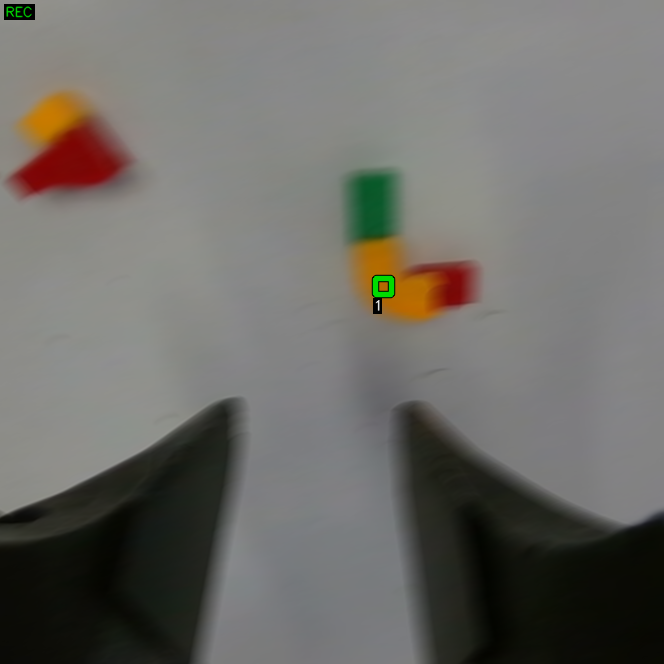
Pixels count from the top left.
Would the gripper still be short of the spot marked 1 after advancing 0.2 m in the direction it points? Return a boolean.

false

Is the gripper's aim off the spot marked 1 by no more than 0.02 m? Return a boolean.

false

